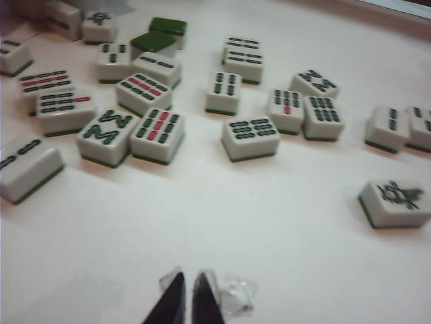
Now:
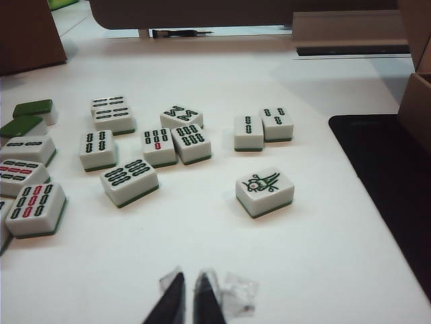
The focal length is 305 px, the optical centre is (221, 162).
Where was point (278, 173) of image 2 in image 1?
[421, 191]
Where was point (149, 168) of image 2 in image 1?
[275, 132]
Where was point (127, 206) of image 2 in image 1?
[240, 162]
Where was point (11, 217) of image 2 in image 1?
[137, 135]
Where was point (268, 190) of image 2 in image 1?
[406, 205]
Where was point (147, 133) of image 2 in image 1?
[277, 91]
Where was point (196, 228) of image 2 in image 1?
[308, 215]
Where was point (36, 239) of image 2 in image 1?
[151, 164]
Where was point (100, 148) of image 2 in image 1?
[228, 93]
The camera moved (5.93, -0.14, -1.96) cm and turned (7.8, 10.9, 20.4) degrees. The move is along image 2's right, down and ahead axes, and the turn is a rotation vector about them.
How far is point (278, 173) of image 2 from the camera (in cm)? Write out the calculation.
Match in image 1: (421, 191)
Lens distortion: small
Corrected for the turn = (421, 191) rotated by (-7.8, -10.9, -20.4) degrees = (353, 172)
Shift in x = 353 - 278 = 75 px
Pixels from centre = 353 - 221 = 132 px
Depth = (focal length * move right - pixels from centre * move ahead) / shift = (305 * 5.93 - 132 * (-1.96)) / 75 = (1808.65 - (-258.72)) / 75 = 2067.37 / 75 = 27.6 cm
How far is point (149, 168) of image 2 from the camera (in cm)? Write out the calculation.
Match in image 1: (275, 132)
Lens distortion: small
Corrected for the turn = (275, 132) rotated by (-7.8, -10.9, -20.4) degrees = (211, 167)
Shift in x = 211 - 149 = 62 px
Pixels from centre = 211 - 221 = -10 px
Depth = (focal length * move right - pixels from centre * move ahead) / shift = (305 * 5.93 - (-10) * (-1.96)) / 62 = (1808.65 - 19.6) / 62 = 1789.05 / 62 = 28.9 cm
